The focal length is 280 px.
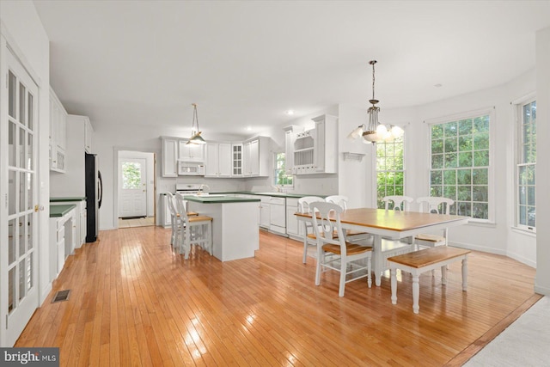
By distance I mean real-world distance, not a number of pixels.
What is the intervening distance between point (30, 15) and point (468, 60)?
15.3 ft

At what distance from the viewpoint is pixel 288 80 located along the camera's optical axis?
4.15m

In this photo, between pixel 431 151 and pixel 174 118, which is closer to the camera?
pixel 431 151

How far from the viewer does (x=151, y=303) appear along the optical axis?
2596mm

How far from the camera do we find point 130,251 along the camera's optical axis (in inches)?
182

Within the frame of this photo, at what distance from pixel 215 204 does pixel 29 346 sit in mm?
2478

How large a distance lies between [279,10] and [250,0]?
287 millimetres

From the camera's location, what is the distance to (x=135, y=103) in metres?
5.29

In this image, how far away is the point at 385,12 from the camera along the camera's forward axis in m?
2.51

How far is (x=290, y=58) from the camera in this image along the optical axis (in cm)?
342

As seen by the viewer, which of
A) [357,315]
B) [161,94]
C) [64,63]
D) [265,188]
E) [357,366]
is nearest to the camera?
[357,366]

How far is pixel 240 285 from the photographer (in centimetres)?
305

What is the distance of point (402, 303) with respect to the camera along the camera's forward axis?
8.51 feet

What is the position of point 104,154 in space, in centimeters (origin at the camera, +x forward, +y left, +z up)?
(682, 423, 72)

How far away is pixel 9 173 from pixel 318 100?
4487mm

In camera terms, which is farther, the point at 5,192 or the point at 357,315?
the point at 357,315

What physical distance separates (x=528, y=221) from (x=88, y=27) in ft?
19.5

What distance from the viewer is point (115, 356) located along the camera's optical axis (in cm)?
180

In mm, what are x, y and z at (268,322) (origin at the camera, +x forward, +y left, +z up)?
(2242, 52, -1134)

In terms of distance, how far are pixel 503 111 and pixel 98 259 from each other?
260 inches

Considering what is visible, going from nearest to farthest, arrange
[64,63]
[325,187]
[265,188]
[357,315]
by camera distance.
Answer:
[357,315] < [64,63] < [325,187] < [265,188]

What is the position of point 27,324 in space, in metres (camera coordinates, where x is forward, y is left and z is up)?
(2.19, 1.97, -1.12)
